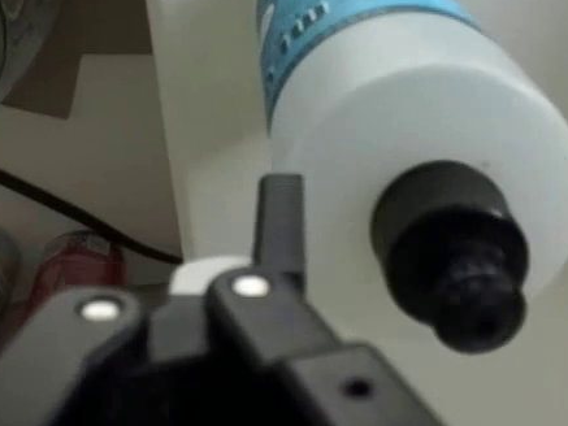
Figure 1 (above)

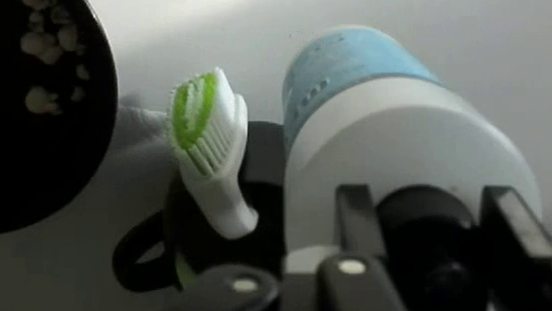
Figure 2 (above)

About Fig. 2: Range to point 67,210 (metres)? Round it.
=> about 0.48m
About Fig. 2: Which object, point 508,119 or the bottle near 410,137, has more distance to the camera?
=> point 508,119
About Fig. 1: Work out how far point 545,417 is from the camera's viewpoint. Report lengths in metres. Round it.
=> about 0.47m
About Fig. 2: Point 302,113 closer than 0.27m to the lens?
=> yes
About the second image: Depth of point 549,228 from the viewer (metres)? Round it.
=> about 0.50m
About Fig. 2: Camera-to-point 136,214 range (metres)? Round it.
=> about 0.49m
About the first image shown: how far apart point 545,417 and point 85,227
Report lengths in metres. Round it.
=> about 0.39m
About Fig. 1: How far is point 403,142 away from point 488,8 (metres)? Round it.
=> about 0.18m
